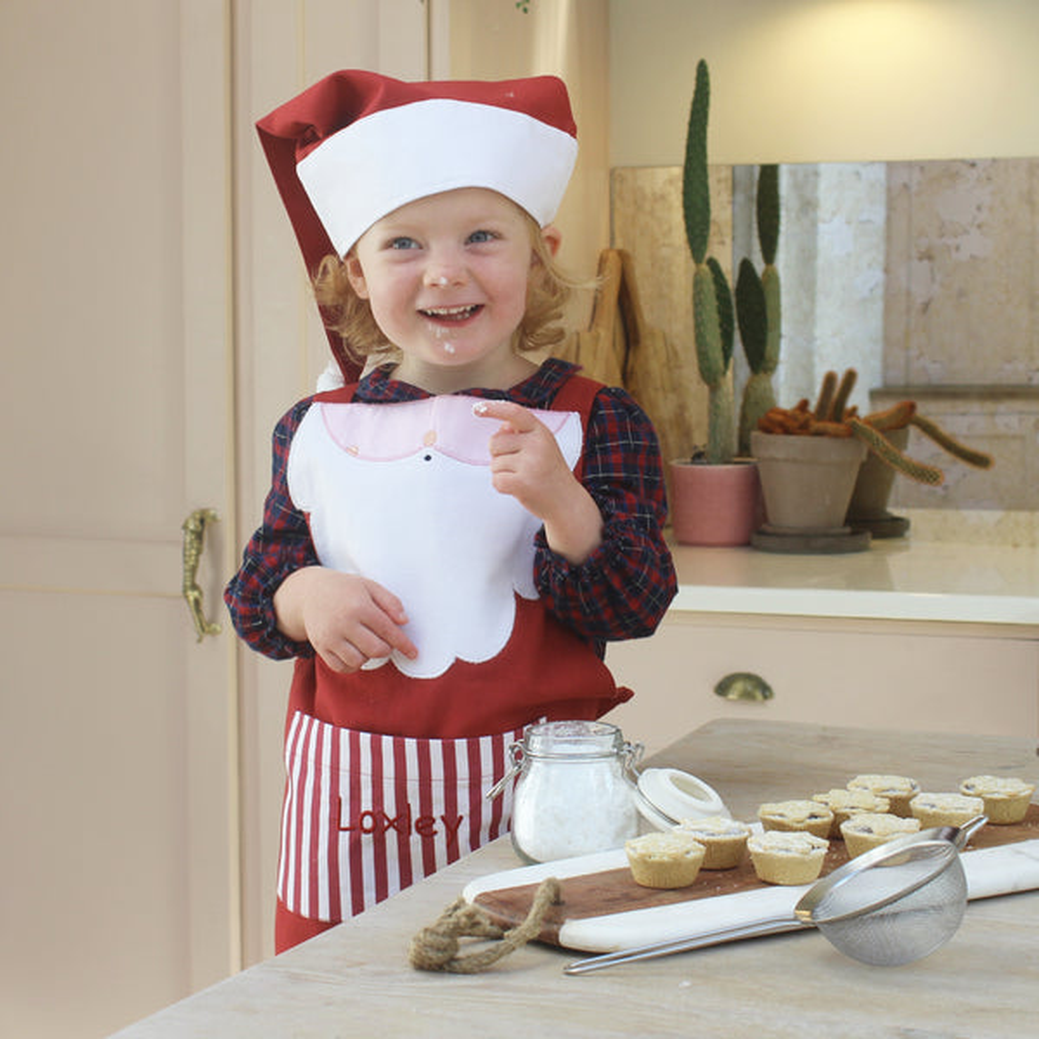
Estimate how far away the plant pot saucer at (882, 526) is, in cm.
237.3
